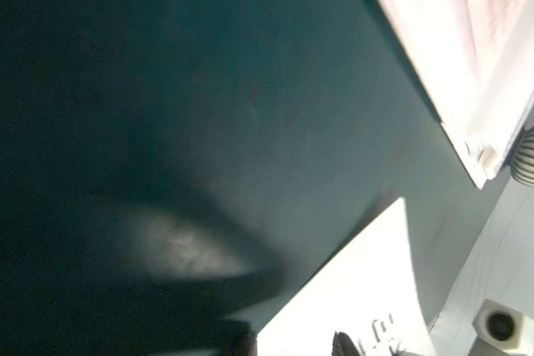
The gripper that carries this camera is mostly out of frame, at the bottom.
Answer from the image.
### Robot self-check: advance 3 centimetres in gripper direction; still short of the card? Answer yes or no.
yes

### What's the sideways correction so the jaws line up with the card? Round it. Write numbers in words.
right: three centimetres

